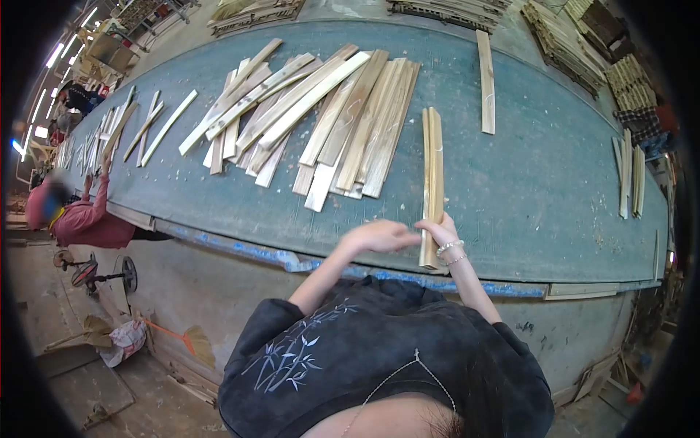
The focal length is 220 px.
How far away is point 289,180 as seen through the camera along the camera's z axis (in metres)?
0.593

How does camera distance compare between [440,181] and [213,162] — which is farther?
[213,162]

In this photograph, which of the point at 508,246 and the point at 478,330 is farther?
the point at 508,246

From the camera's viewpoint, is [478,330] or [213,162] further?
[213,162]

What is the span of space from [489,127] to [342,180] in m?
0.467

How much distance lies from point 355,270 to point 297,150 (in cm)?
36.5

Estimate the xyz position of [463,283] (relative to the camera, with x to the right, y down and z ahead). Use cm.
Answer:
(20.1, 11.1, 35.1)

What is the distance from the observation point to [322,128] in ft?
1.816

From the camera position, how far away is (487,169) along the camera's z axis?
0.546 m

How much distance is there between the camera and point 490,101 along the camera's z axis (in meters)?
0.511

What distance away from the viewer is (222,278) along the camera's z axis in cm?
142.3

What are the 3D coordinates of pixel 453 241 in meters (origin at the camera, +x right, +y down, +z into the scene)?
(0.182, 0.036, 0.364)

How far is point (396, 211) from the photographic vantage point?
0.561 metres

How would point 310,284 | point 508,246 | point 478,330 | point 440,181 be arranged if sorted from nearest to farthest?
point 478,330
point 310,284
point 440,181
point 508,246

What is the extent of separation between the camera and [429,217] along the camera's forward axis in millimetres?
424

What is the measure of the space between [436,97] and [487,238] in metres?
0.435

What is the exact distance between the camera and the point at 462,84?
554 mm

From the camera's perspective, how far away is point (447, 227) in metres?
0.402

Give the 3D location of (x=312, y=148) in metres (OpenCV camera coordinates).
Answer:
(-0.096, -0.189, 0.557)

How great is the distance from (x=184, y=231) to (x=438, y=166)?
0.821 metres

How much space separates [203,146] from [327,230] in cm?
55.2

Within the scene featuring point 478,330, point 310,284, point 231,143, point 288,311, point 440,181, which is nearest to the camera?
point 478,330

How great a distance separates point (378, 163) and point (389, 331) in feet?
1.399
